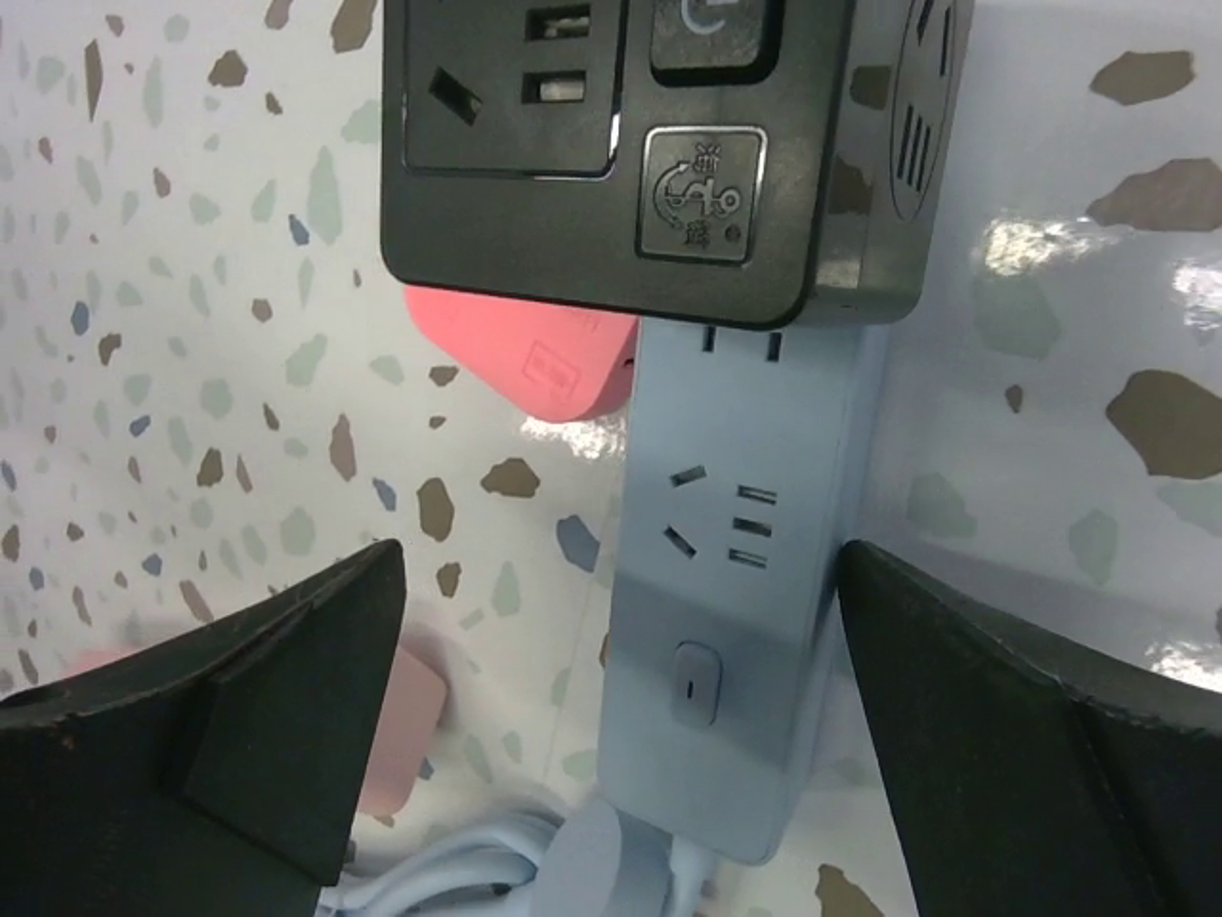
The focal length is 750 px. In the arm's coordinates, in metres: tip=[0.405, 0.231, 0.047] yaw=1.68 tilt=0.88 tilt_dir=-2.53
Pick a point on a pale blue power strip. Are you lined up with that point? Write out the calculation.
Pale blue power strip: pixel (736, 574)
Where the gripper would land if it went straight down: (620, 559)
Error right in the image ≈ 0.024 m
Error up in the image ≈ 0.000 m
Image right, in the arm's axes = (cos(yaw), sin(yaw)) = (cos(1.68), sin(1.68)) = (-0.109, 0.994)
Image up, in the arm's axes = (-sin(yaw), cos(yaw)) = (-0.994, -0.109)
Move = error right × image right + error up × image up = 0.024 × (-0.109, 0.994) + 0.000 × (-0.994, -0.109) = (-0.003, 0.024) m
Goal = tip + move = (0.405, 0.231) + (-0.003, 0.024) = (0.402, 0.255) m
Length of the move = √((-0.003)² + 0.024²) = 0.024 m
Lined up (within 0.02 m)? 0.024 ≥ 0.02, so no
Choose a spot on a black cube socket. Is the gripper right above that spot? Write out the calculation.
Black cube socket: pixel (632, 132)
Where the gripper would land if it went straight down: (620, 559)
Error right in the image ≈ 0.035 m
Error up in the image ≈ 0.062 m
Image right, in the arm's axes = (cos(yaw), sin(yaw)) = (cos(1.68), sin(1.68)) = (-0.109, 0.994)
Image up, in the arm's axes = (-sin(yaw), cos(yaw)) = (-0.994, -0.109)
Move = error right × image right + error up × image up = 0.035 × (-0.109, 0.994) + 0.062 × (-0.994, -0.109) = (-0.065, 0.028) m
Goal = tip + move = (0.405, 0.231) + (-0.065, 0.028) = (0.340, 0.259) m
Length of the move = √((-0.065)² + 0.028²) = 0.071 m
Lined up (within 0.02 m)? 0.071 ≥ 0.02, so no
